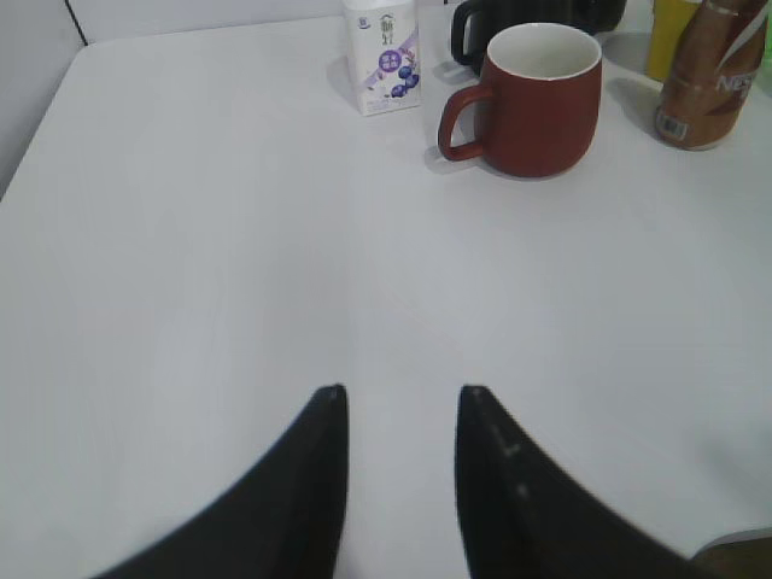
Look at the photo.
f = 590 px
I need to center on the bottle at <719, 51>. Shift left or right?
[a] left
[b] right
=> [b] right
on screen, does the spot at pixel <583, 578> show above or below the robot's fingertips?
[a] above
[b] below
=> [b] below
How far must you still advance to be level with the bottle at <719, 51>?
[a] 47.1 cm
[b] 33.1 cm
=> [b] 33.1 cm
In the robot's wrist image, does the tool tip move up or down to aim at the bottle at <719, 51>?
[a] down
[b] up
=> [b] up
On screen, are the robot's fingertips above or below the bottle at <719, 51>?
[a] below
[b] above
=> [a] below
